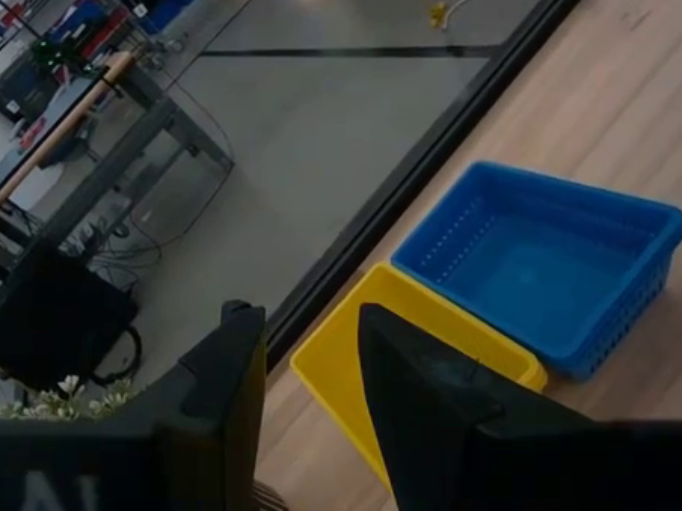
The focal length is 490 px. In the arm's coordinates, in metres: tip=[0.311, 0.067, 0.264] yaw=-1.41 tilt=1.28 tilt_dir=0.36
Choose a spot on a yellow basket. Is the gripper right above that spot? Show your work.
Yellow basket: pixel (454, 323)
Going straight down, the gripper lands: below the picture
Gap right in the picture ≈ -0.003 m
Gap up in the picture ≈ 0.166 m
Picture right, in the arm's axes = (cos(yaw), sin(yaw)) = (cos(-1.41), sin(-1.41)) = (0.160, -0.987)
Picture up, in the arm's axes = (-sin(yaw), cos(yaw)) = (0.987, 0.160)
Move = gap right × picture right + gap up × picture up = -0.003 × (0.160, -0.987) + 0.166 × (0.987, 0.160) = (0.163, 0.030) m
Target = tip + move = (0.311, 0.067) + (0.163, 0.030) = (0.474, 0.097) m
Length of the move = √(0.163² + 0.030²) = 0.166 m
Lined up (within 0.02 m)? 0.166 ≥ 0.02, so no
